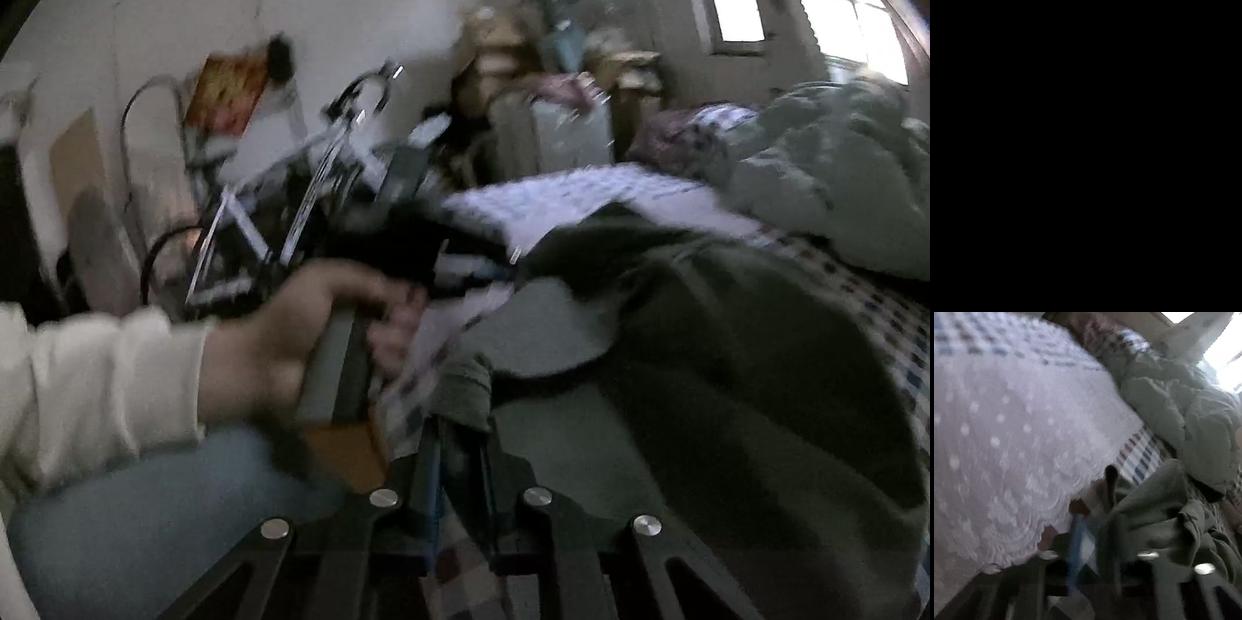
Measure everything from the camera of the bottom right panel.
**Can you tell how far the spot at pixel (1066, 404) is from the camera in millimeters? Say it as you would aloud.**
three hundred seventy millimetres

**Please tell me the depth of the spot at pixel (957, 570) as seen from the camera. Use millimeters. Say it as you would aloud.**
ninety-eight millimetres

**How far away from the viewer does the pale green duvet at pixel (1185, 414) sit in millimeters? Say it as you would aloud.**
five hundred sixty-nine millimetres

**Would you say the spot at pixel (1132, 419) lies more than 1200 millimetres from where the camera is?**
no

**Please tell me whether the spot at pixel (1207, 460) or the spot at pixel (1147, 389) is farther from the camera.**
the spot at pixel (1147, 389)

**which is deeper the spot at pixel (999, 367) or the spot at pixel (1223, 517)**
the spot at pixel (1223, 517)

